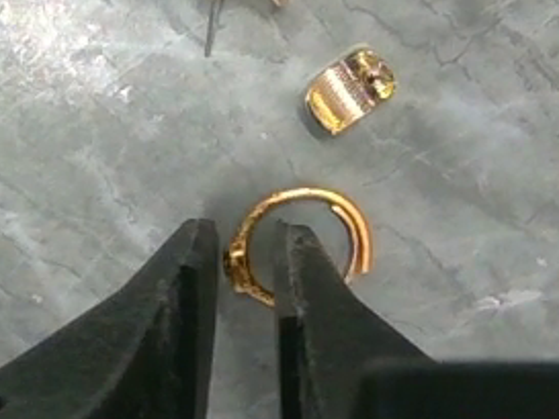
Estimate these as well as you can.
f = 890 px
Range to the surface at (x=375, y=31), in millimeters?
Approximately 141 millimeters.

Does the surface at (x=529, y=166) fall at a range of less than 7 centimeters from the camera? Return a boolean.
false

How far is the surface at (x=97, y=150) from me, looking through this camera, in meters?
The depth is 0.150 meters.

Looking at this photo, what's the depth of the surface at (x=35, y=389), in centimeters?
I'd say 8.1 centimeters.

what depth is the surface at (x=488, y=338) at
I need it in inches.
About 6.2 inches from the camera.

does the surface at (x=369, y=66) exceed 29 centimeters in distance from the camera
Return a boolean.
false

